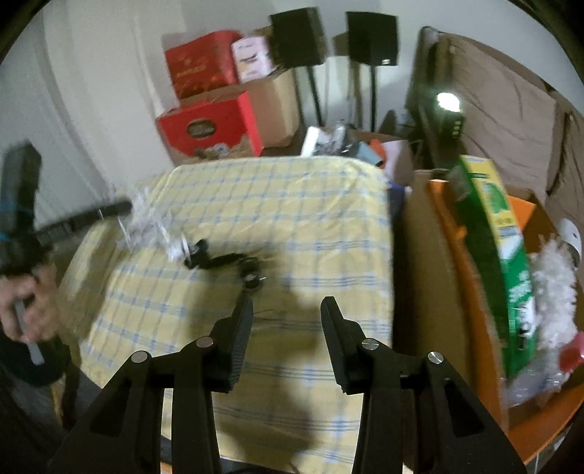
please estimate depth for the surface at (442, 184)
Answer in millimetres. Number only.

208

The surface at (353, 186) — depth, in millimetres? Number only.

309

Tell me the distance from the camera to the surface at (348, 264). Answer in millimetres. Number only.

234

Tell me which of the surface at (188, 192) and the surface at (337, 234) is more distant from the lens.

surface at (188, 192)

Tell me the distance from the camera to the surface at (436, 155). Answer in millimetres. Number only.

400

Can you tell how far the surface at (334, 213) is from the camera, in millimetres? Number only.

282

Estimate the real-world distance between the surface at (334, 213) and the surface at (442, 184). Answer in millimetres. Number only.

143

